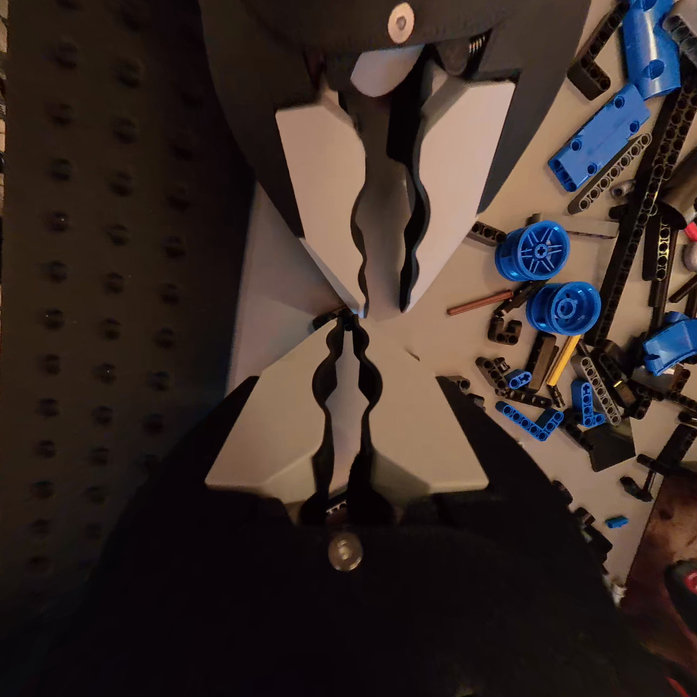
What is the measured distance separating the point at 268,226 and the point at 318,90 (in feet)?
0.270

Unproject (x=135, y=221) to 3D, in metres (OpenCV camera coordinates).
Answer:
(-0.096, -0.057, 0.132)

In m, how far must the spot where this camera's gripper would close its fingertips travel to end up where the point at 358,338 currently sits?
0.032

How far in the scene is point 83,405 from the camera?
0.464ft

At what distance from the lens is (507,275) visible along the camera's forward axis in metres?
0.173

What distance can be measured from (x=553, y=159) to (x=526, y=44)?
0.386 ft

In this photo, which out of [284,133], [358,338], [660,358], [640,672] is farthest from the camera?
[660,358]

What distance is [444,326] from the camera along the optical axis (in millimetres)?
178

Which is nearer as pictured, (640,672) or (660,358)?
(640,672)

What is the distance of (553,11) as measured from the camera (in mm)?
70

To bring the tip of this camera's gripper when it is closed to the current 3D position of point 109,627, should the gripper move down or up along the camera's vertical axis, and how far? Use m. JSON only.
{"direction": "down", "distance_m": 0.054}

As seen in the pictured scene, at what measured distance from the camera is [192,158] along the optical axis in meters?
0.131

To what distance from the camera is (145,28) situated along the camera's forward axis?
0.120 m

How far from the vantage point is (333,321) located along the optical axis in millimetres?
126

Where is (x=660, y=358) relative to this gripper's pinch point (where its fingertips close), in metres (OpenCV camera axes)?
(0.189, 0.021, 0.025)

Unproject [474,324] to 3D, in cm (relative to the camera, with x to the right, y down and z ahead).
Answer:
(7.8, -1.5, 18.0)

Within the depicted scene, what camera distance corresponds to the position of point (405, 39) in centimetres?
6.9

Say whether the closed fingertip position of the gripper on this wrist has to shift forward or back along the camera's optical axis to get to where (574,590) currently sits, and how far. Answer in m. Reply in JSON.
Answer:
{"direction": "back", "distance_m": 0.104}

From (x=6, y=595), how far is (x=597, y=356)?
35.9 centimetres

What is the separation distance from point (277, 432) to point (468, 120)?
10.5 cm

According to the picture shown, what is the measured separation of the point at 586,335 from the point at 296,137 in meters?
0.205

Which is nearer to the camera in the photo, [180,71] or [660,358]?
[180,71]

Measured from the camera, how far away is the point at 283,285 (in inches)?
6.41

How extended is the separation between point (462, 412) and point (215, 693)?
2.79 inches

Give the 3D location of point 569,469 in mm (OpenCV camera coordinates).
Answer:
(155, 85, 205)

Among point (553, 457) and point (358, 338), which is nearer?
point (358, 338)

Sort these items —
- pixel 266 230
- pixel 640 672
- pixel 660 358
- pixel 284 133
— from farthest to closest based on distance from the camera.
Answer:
pixel 660 358
pixel 266 230
pixel 284 133
pixel 640 672
